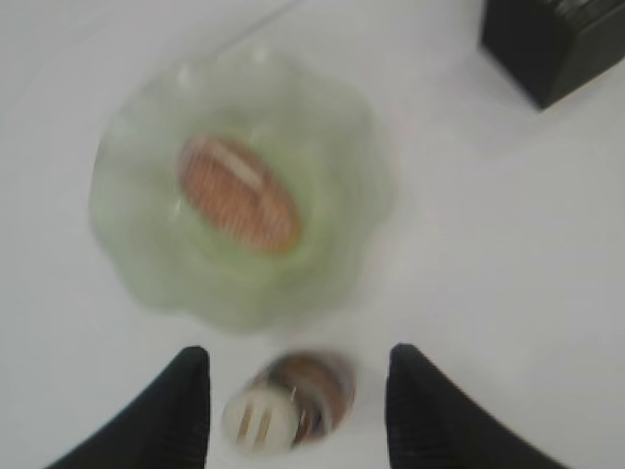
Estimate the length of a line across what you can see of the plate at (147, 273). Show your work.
Real span ≈ 21.1 cm
Opposite edges: (106, 126), (365, 252)
Span in pixels = √((365 - 106)² + (252 - 126)²) = 288 px
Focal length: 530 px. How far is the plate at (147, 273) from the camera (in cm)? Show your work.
Distance from the camera = focal length · real span / span in pixels = 530 · 21.1 / 288 = 38.8 cm
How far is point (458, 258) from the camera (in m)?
0.378
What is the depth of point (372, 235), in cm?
39.4
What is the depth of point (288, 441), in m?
0.231
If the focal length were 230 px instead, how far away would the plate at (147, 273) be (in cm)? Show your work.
Distance from the camera = focal length · real span / span in pixels = 230 · 21.1 / 288 = 16.9 cm
